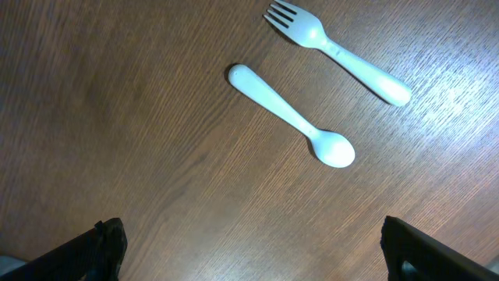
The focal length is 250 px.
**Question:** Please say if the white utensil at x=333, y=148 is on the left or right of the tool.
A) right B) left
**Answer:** A

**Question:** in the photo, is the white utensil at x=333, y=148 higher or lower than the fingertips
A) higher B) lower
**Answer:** A

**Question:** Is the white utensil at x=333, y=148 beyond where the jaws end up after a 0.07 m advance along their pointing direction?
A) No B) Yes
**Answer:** B

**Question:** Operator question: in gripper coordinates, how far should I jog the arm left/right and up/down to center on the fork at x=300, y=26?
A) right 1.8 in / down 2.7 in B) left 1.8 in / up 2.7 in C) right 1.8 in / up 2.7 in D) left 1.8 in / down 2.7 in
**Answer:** C

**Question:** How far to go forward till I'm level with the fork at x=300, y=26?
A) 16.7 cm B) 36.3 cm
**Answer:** A

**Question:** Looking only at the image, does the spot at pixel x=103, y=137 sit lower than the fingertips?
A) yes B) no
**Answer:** B

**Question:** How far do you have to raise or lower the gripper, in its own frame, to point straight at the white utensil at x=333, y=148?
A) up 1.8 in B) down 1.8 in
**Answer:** B

